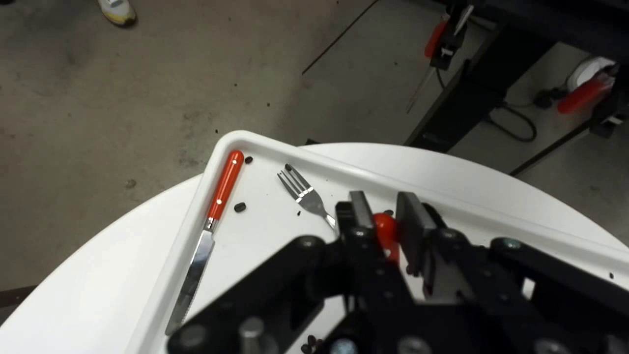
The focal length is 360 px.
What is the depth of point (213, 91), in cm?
131.2
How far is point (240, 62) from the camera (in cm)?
135.9
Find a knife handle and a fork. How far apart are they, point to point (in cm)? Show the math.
Knife handle: pixel (237, 158), depth ≈ 42.3 cm
Fork: pixel (302, 192), depth ≈ 43.0 cm
Offset across the image ≈ 8.7 cm
Depth offset = 43.0 - 42.3 = 0.7 cm
Straight-line distance = √(offset across the image² + depth offset²) = √(8.7² + 0.7²) = 8.7 cm
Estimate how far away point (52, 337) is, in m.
0.365
